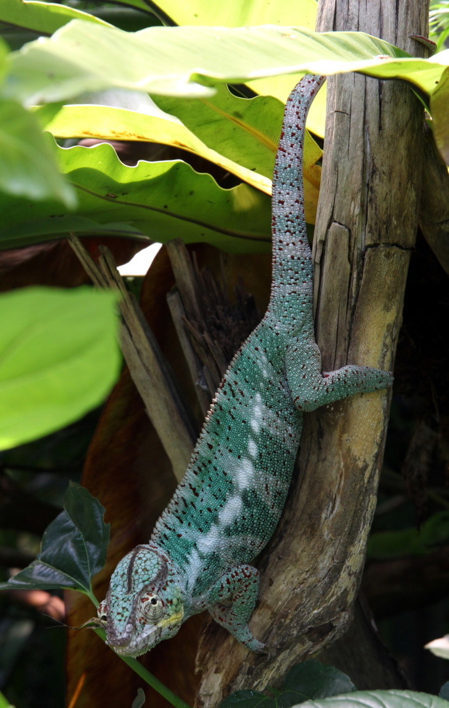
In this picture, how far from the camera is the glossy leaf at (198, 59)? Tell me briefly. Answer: 41.7 centimeters.
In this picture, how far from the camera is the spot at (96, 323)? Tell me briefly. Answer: 32.7 centimeters.
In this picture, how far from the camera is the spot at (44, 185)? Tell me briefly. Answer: 32.6 centimeters.
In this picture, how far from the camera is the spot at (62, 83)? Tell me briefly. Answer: 35.3 centimeters.
